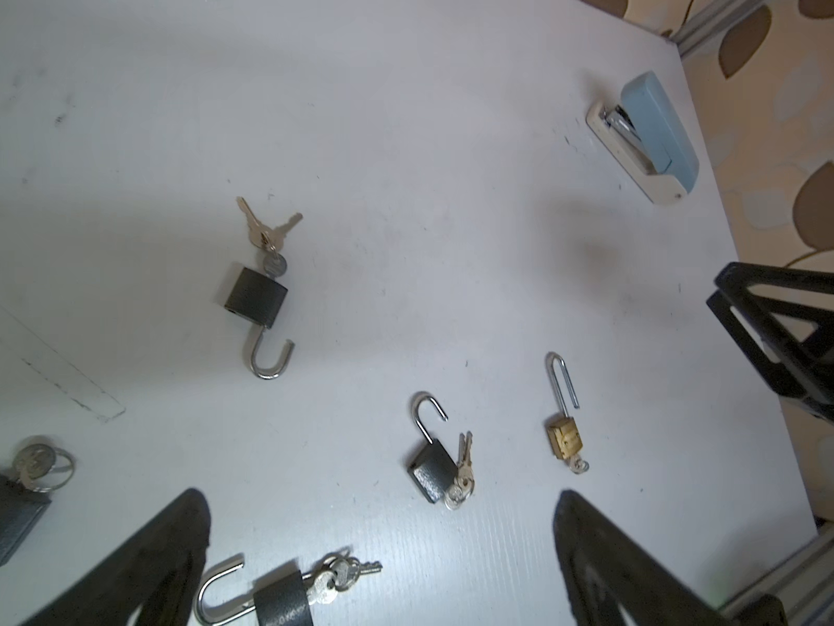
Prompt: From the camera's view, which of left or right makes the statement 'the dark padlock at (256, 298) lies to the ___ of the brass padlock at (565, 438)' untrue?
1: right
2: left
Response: 1

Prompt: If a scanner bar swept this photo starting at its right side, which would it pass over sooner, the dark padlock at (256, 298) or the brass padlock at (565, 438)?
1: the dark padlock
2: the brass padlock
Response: 2

